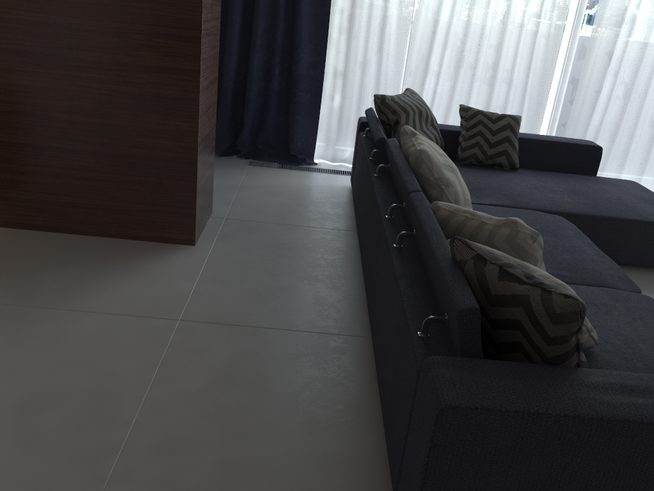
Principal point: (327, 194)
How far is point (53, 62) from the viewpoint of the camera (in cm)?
251

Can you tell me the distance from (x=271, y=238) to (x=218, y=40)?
1.06 meters

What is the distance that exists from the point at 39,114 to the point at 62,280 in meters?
0.79

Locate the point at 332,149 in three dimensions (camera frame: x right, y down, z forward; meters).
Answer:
(0.04, -0.35, 4.41)

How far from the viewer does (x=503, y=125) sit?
360 centimetres

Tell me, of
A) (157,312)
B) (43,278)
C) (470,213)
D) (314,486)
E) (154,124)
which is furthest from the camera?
(154,124)

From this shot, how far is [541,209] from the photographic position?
118 inches

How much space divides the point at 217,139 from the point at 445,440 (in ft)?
11.2

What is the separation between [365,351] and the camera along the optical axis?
2.12 m

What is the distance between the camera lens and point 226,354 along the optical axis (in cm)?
202

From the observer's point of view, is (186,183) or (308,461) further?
(186,183)

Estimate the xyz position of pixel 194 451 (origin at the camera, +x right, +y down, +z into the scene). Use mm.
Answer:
(-373, 720, 1589)

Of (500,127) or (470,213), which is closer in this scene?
(470,213)

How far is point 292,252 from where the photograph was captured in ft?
9.39

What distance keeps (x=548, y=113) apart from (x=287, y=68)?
2069 millimetres

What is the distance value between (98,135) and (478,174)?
210 centimetres

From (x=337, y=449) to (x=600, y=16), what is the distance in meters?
3.66

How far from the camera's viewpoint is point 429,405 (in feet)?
3.90

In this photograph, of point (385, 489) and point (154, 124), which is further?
point (154, 124)

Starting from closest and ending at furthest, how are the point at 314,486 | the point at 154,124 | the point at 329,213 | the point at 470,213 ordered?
the point at 314,486 → the point at 470,213 → the point at 154,124 → the point at 329,213

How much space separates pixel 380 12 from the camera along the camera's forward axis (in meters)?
4.07

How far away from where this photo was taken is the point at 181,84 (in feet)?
8.36

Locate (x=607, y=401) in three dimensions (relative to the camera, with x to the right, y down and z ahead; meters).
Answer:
(0.59, 0.43, 1.18)
